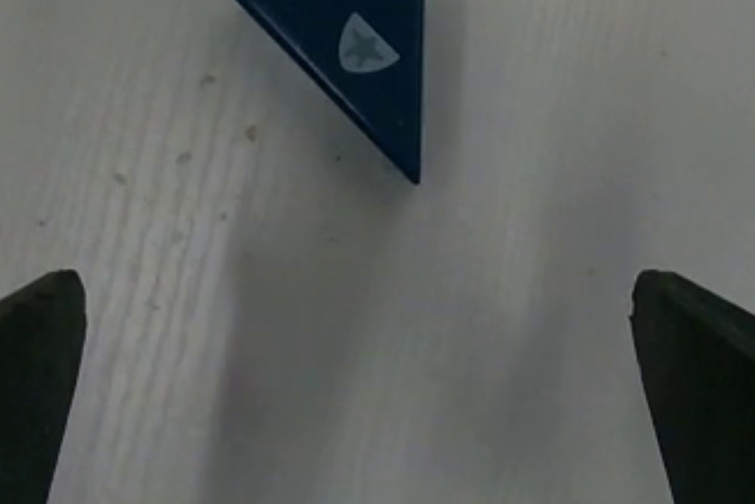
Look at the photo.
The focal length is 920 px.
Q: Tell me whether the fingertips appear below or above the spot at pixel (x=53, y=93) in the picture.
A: below
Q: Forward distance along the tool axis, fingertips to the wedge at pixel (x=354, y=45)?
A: 4.4cm
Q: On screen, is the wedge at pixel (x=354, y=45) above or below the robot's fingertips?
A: above
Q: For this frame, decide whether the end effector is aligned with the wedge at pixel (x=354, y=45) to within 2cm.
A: yes
